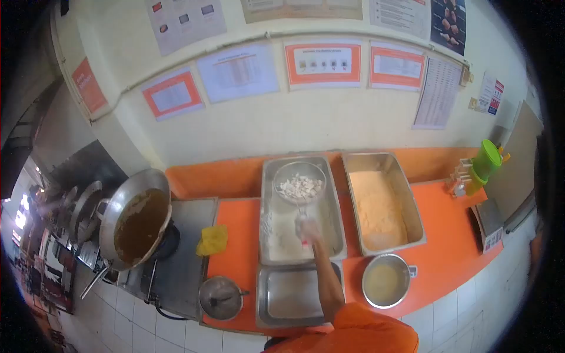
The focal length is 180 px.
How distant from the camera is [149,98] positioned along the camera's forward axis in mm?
651

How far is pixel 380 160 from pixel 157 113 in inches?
46.17

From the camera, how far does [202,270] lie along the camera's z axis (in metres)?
0.721

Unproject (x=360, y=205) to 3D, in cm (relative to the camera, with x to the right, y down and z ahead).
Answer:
(44.2, 14.5, 80.6)

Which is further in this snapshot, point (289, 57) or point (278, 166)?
point (278, 166)

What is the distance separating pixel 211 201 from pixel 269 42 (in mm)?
836

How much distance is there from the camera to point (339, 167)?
0.911 m

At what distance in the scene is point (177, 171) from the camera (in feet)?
3.323

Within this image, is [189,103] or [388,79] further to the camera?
[189,103]

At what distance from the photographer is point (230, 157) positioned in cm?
96.9

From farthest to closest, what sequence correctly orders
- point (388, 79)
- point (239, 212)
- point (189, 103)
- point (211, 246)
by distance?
point (239, 212)
point (211, 246)
point (189, 103)
point (388, 79)

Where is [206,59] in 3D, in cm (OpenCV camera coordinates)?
(-24.2, -43.7, 54.5)

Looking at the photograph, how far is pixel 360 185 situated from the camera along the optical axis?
848mm

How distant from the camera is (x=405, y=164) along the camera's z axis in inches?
31.62

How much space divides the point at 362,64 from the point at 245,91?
0.488m

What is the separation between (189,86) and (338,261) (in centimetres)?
92.2

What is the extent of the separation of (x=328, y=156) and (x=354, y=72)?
1.558 ft

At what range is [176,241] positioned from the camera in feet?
2.680

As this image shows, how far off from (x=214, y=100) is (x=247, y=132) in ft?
0.741

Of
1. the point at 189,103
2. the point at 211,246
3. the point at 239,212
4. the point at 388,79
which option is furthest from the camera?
the point at 239,212

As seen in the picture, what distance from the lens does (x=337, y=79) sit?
1.981ft

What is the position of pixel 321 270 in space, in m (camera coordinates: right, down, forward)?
(0.157, 0.293, 0.489)
